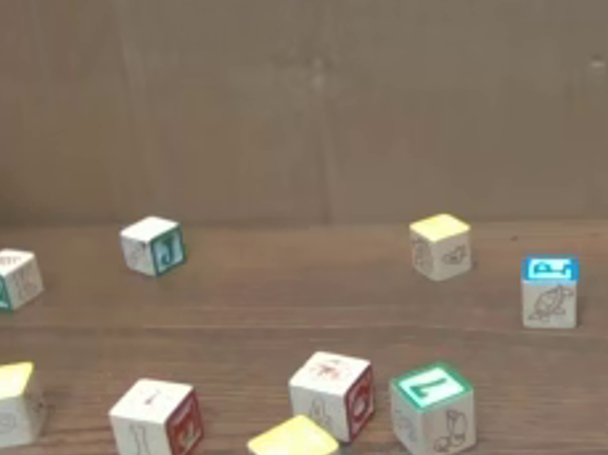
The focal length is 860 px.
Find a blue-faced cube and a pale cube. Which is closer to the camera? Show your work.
Blue-faced cube: pixel (548, 271), depth: about 48.0 cm
Pale cube: pixel (432, 390), depth: about 39.0 cm
Comparison: 39.0 < 48.0
Answer: pale cube
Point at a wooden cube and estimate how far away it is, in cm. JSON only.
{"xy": [294, 451], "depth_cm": 36.3}
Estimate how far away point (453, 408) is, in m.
0.39
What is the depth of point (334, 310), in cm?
53.1
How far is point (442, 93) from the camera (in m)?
0.60
